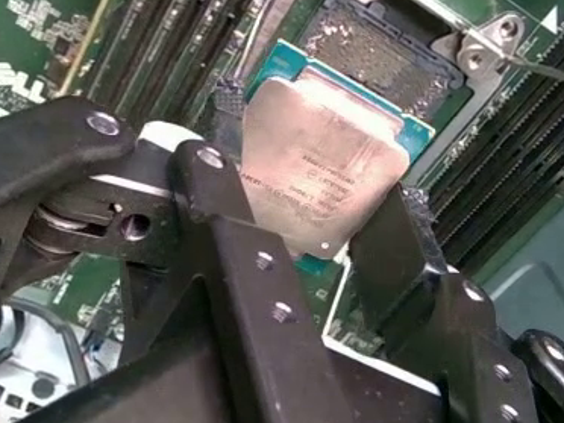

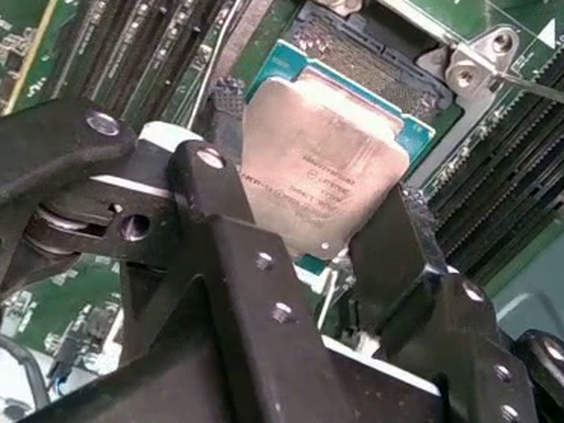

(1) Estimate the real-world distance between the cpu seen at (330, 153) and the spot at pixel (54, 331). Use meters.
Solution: It comes to 0.146 metres.
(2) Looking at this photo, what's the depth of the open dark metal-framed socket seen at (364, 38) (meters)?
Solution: The depth is 0.166 metres.
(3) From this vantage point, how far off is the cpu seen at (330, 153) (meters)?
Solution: Approximately 0.143 metres.
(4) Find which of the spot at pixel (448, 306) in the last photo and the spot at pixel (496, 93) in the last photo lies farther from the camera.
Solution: Probably the spot at pixel (496, 93) in the last photo.
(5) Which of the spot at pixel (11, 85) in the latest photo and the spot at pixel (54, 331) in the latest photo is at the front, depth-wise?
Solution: It's the spot at pixel (11, 85) in the latest photo.
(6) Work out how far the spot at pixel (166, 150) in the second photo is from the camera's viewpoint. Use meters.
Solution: 0.116 metres.
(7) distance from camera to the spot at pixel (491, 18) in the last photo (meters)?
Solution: Around 0.166 metres.
